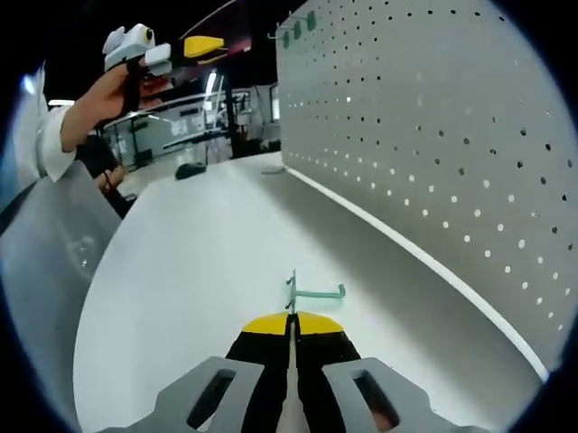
the point at [419, 124] range from camera - 12.9 cm.
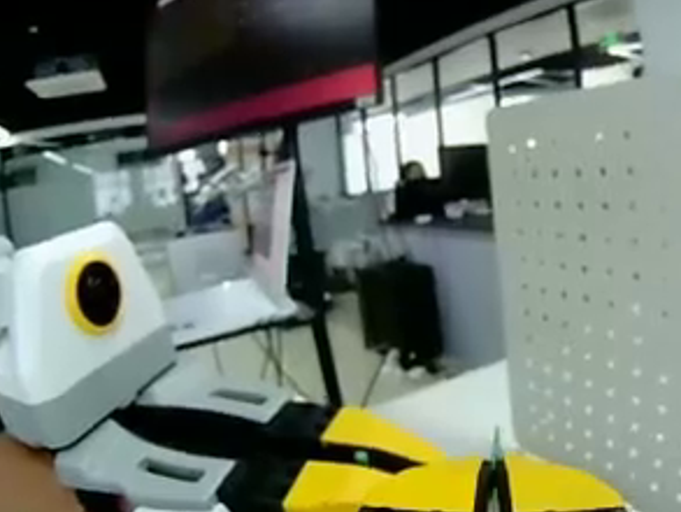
the point at [624, 429] range from camera - 33.7 cm.
